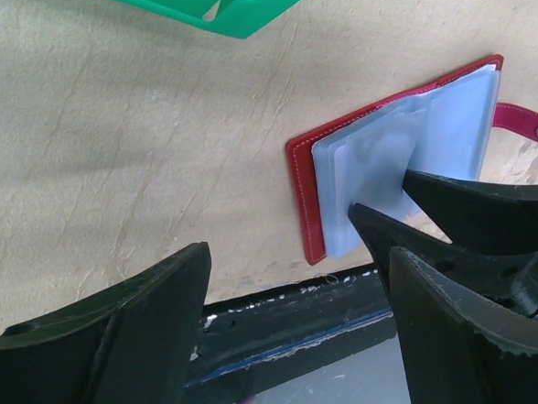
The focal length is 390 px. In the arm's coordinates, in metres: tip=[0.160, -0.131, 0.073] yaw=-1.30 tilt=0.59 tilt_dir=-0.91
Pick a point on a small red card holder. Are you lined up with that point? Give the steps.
Small red card holder: pixel (516, 119)
Going straight down, the gripper lands at: (229, 167)
Offset right in the image: about 0.208 m
Offset up in the image: about -0.016 m (measured parallel to the ground, though from here the point appears above the landing spot)
Image right, in the arm's axes = (cos(yaw), sin(yaw)) = (cos(-1.30), sin(-1.30)) = (0.267, -0.964)
Image up, in the arm's axes = (-sin(yaw), cos(yaw)) = (0.964, 0.267)
Move = offset right * image right + offset up * image up = 0.208 * (0.267, -0.964) + (-0.016) * (0.964, 0.267) = (0.040, -0.205) m
New position = tip + move = (0.160, -0.131) + (0.040, -0.205) = (0.200, -0.336) m
Length of the move = sqrt(0.040^2 + (-0.205)^2) = 0.209 m
Lined up (within 0.02 m)? 0.209 >= 0.02, so no
